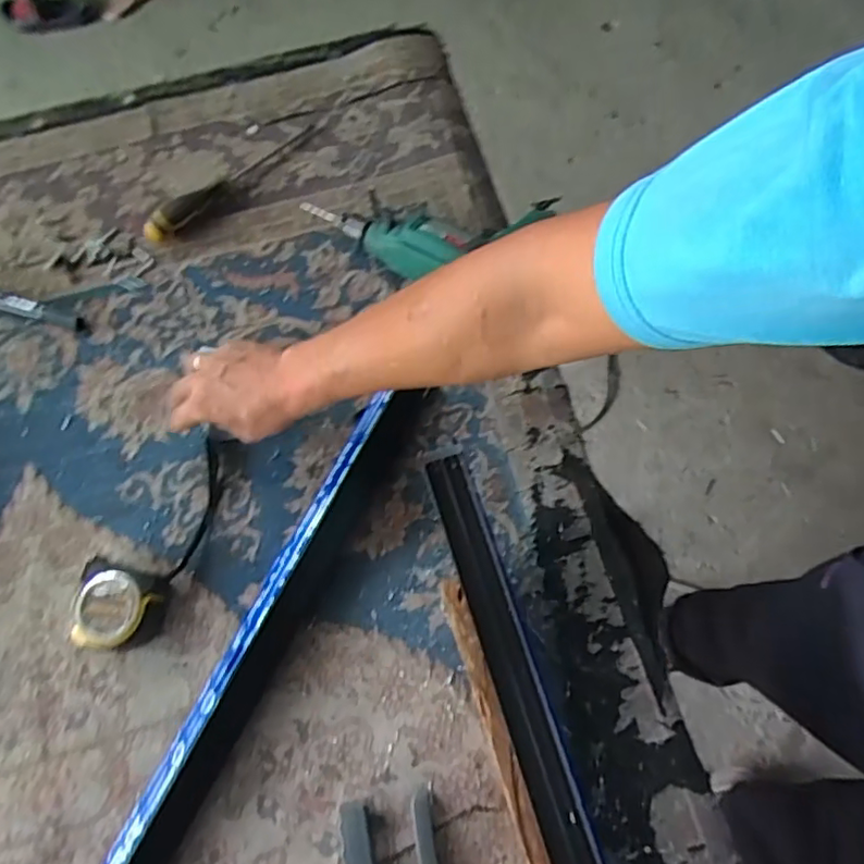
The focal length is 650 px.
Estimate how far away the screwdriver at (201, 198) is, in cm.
72.8
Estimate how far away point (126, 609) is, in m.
0.556
